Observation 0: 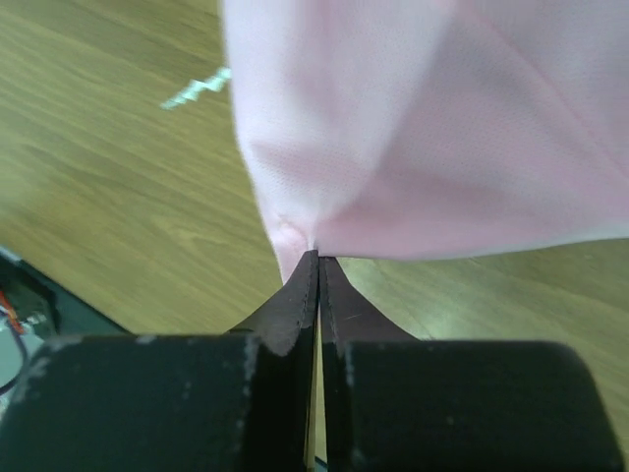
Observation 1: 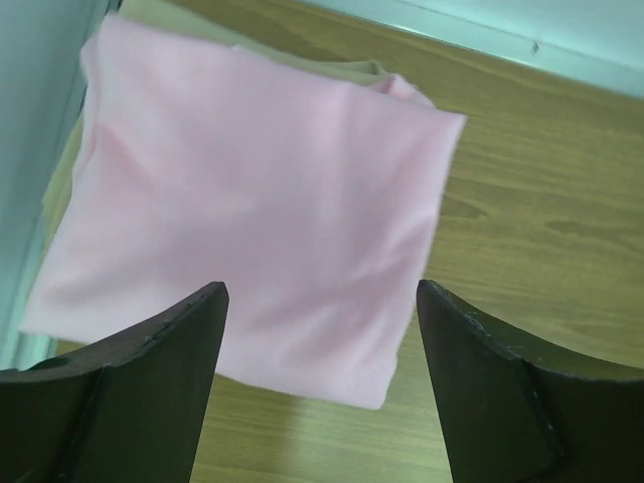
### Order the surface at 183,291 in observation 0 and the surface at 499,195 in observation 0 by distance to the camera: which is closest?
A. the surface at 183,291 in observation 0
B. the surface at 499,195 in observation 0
B. the surface at 499,195 in observation 0

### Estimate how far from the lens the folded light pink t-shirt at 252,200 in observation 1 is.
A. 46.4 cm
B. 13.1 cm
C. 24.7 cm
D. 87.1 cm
C. 24.7 cm

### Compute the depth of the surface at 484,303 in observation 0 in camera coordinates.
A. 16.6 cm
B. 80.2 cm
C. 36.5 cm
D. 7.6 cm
A. 16.6 cm

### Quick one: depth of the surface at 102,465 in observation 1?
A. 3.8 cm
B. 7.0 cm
B. 7.0 cm

